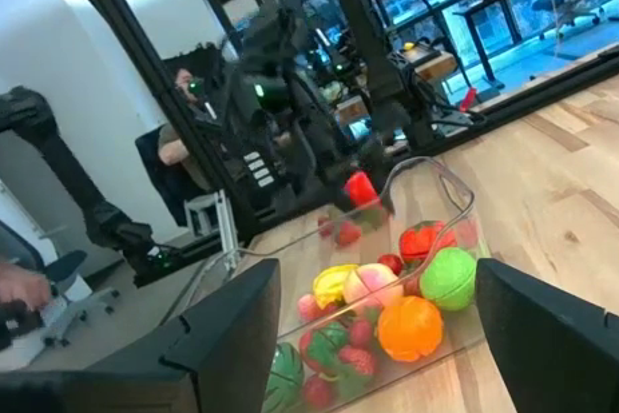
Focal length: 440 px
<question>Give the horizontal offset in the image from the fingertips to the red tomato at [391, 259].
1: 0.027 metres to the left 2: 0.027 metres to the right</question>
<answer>2</answer>
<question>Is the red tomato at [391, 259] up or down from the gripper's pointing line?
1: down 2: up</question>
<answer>1</answer>
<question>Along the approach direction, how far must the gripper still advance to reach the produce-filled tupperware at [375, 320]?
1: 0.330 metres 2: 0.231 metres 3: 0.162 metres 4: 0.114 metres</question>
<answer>3</answer>
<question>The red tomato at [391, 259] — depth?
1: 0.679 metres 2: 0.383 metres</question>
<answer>2</answer>
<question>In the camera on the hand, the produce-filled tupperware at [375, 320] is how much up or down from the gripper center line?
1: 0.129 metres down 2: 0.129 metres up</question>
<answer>1</answer>
